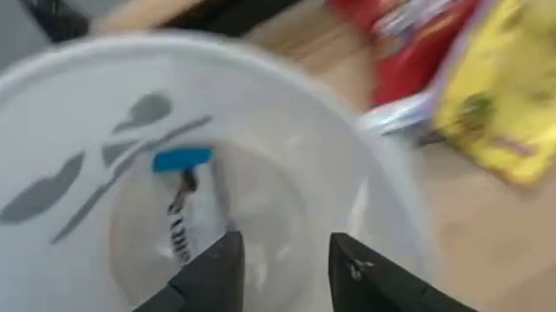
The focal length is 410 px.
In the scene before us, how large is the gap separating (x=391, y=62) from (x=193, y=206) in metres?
0.121

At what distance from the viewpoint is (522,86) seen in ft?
0.678

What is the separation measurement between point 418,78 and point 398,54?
0.015 meters

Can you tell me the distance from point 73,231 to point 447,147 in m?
0.188

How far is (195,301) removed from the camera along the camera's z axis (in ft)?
0.214

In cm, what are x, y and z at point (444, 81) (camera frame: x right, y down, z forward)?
(7.8, -3.5, 19.9)

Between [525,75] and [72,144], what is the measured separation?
20.5 cm

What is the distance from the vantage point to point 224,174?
209 millimetres

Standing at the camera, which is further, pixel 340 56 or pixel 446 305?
pixel 340 56

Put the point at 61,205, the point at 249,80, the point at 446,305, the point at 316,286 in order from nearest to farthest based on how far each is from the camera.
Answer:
the point at 446,305
the point at 249,80
the point at 61,205
the point at 316,286

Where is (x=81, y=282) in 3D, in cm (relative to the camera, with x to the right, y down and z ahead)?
(-9.2, 5.9, 18.2)

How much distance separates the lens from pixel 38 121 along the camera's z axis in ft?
0.400

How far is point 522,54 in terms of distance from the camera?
0.669ft

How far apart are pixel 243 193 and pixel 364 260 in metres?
0.127

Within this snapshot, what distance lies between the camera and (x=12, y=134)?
0.118m

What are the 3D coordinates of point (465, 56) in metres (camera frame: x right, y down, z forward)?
(0.088, -0.046, 0.200)

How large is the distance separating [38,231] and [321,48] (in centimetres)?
15.7

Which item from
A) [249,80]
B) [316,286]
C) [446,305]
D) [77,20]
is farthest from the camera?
[316,286]

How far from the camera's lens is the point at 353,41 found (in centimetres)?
21.6

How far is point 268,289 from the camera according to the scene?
8.26 inches

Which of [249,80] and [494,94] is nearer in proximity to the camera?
[249,80]

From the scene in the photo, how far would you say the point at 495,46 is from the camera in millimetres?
201
